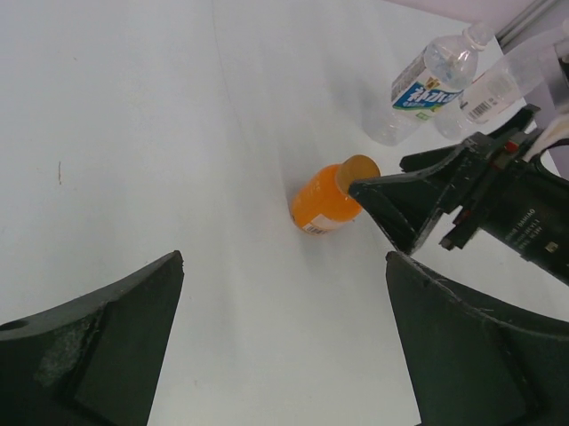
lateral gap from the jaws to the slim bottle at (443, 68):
right: 186 mm
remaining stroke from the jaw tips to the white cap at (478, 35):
312 mm
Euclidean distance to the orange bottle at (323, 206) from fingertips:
222 mm
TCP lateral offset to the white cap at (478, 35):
right: 214 mm
